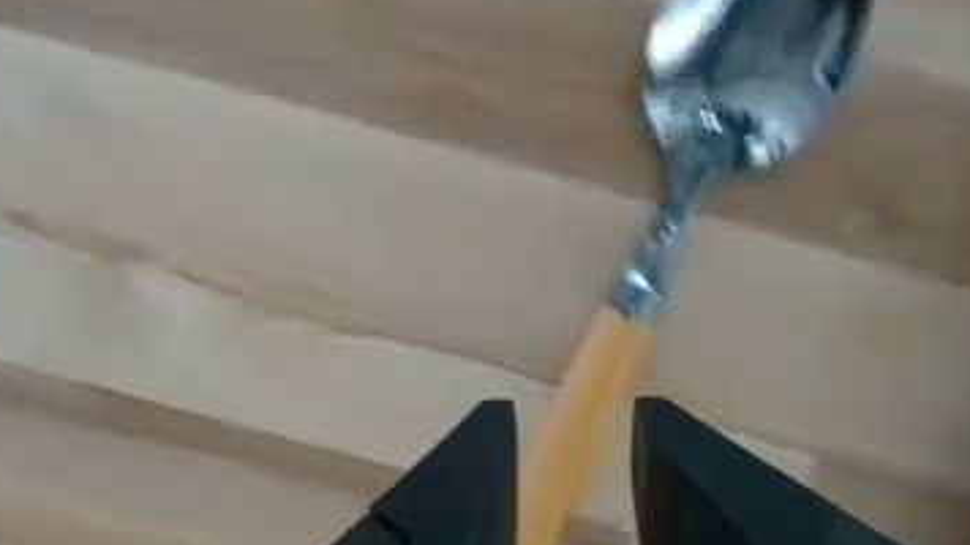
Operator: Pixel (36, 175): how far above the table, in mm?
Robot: Approximately 0 mm
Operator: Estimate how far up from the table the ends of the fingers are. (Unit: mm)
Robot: Approximately 109 mm
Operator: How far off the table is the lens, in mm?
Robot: Approximately 205 mm
